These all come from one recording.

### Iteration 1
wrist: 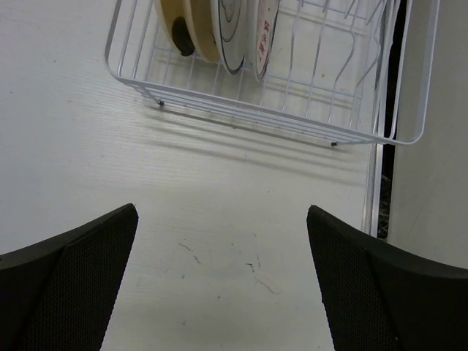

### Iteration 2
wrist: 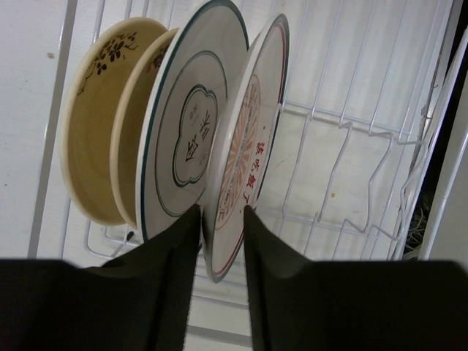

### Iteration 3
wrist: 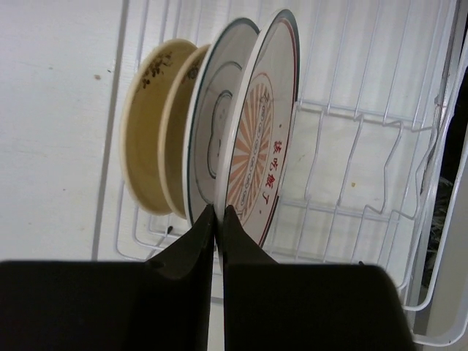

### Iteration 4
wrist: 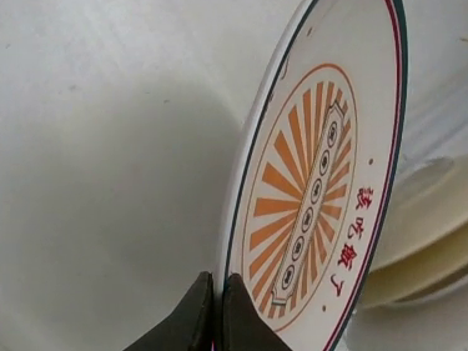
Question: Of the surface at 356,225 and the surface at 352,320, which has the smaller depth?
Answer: the surface at 356,225

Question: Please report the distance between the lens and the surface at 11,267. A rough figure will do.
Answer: ~0.32 m

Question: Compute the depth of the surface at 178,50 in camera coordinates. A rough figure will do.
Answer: ~0.35 m

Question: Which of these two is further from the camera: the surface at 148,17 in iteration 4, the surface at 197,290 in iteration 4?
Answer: the surface at 148,17 in iteration 4

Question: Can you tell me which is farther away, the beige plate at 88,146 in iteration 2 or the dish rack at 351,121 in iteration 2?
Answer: the dish rack

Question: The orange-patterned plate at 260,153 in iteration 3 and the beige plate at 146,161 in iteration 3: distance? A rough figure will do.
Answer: ~0.08 m

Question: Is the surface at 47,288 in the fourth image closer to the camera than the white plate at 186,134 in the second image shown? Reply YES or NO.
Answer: NO

